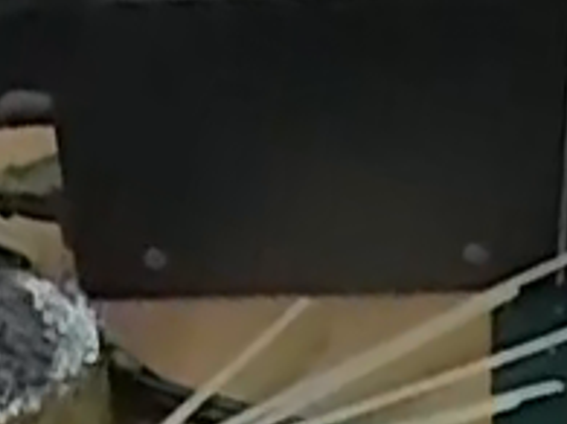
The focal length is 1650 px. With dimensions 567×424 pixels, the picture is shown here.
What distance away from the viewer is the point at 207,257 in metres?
0.618

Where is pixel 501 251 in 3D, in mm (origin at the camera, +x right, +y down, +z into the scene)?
(79, 14, 613)

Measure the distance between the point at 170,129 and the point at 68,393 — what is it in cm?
11.2

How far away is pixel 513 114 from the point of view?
0.581 meters

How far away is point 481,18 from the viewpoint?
0.554 m

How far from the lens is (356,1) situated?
21.85 inches

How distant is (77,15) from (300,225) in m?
0.117

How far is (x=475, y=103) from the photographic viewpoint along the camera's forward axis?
1.896 ft

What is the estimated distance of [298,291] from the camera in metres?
0.631

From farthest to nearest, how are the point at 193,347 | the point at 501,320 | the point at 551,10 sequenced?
the point at 193,347 > the point at 501,320 > the point at 551,10

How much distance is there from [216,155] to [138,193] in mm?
33

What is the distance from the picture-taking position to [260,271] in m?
0.621

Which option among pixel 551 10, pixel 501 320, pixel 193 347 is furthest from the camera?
pixel 193 347

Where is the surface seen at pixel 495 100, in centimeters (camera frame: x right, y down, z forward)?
(7.2, -3.8, 57.8)

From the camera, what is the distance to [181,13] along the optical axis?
562mm

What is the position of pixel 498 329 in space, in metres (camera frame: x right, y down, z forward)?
(0.076, 0.042, 0.595)

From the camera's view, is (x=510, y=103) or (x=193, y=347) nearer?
(x=510, y=103)

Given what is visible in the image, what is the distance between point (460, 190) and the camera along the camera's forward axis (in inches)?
23.56

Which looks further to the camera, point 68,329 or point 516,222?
point 516,222

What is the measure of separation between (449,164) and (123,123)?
0.116 metres

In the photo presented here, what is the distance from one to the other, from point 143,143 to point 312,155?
0.060m

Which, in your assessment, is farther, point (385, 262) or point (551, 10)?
point (385, 262)

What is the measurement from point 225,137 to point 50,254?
0.092m
